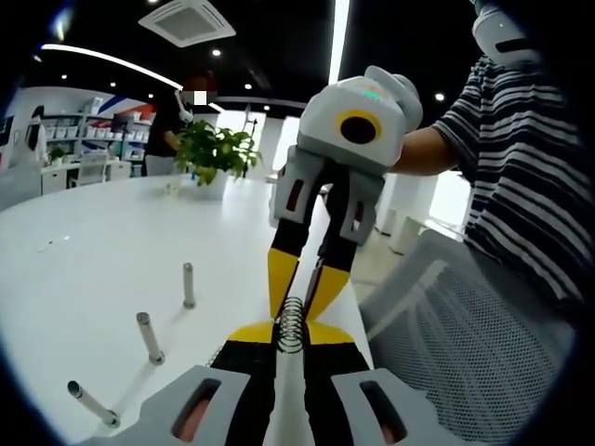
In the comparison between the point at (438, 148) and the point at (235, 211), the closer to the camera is the point at (438, 148).
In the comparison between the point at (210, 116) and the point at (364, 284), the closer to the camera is the point at (364, 284).
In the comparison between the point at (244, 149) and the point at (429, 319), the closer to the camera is the point at (429, 319).
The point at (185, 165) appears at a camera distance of 714 mm.
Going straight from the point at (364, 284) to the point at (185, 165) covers 1972 mm.
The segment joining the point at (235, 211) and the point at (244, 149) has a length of 279 mm.
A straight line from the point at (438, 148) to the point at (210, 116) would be 6022 mm long.
